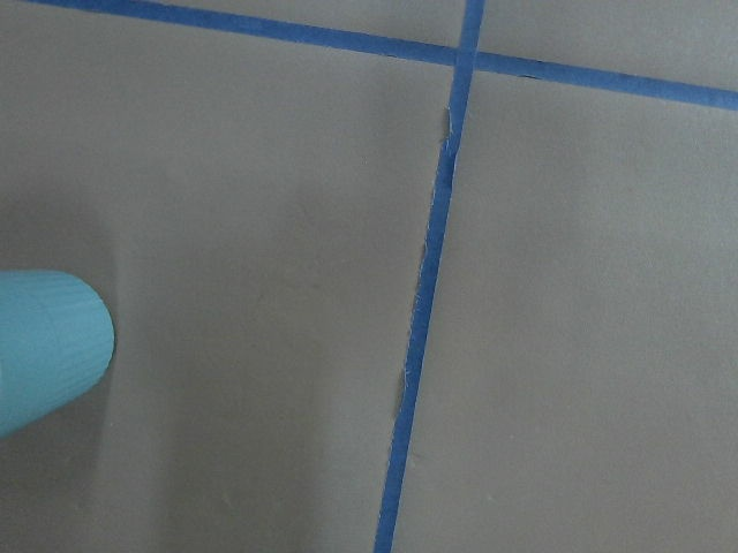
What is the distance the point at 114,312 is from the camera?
1.007ft

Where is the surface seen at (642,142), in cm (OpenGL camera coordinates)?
(15.2, 7.3, -29.4)

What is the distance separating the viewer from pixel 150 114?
0.30 meters

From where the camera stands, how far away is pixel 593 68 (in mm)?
293

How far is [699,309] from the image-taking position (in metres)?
0.30

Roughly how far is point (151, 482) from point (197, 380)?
6.7 centimetres

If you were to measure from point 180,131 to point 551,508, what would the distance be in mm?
303

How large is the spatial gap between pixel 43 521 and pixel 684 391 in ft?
1.25

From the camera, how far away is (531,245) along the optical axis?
0.981ft

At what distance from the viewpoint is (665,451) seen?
30.4 cm

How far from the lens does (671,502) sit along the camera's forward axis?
0.30 meters

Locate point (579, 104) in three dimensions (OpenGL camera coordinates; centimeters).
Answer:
(11.6, 9.4, -29.4)

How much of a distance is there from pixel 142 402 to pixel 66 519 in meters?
0.09

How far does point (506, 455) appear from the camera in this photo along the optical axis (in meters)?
0.31

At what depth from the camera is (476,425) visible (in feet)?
1.00

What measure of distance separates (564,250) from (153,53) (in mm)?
256

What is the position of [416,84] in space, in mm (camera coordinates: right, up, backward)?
(26, 106, -296)

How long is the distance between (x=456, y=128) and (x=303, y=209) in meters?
0.10
